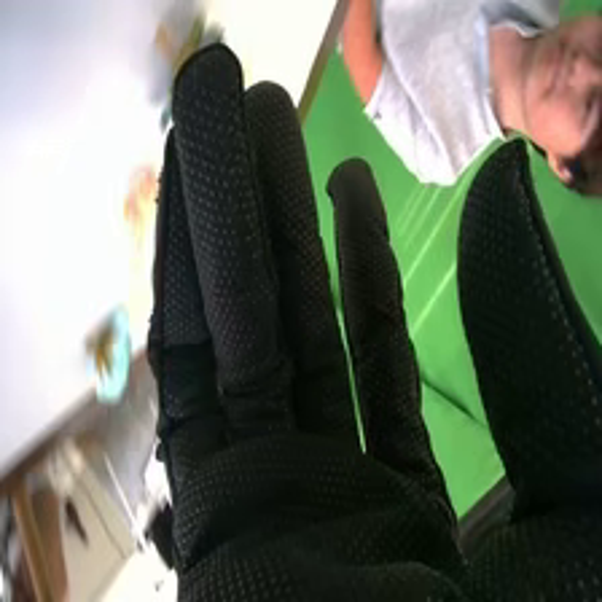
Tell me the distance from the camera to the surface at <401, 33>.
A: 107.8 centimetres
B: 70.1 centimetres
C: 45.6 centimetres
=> B
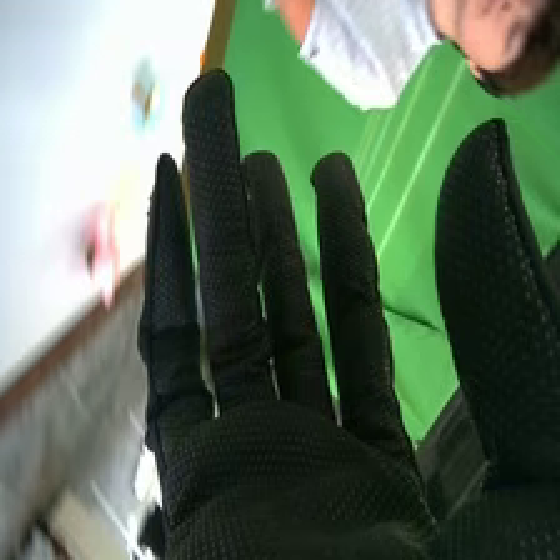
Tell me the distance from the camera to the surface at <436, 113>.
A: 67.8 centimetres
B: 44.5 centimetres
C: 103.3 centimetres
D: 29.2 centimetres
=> C
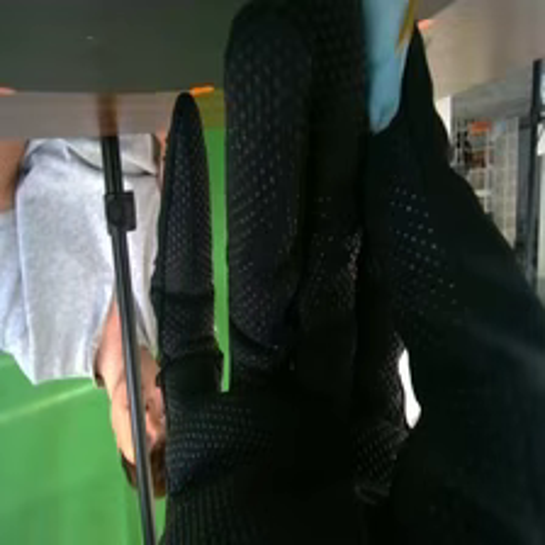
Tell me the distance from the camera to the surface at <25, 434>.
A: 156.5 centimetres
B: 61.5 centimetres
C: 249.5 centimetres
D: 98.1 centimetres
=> D
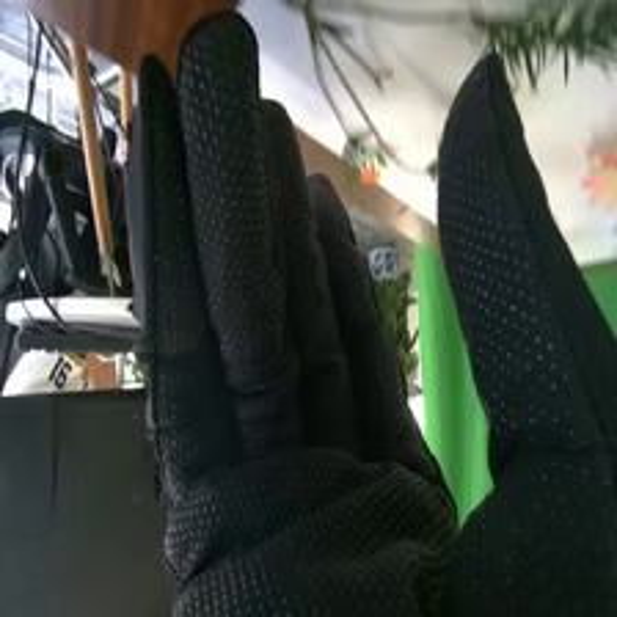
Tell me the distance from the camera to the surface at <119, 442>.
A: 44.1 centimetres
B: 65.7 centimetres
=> B
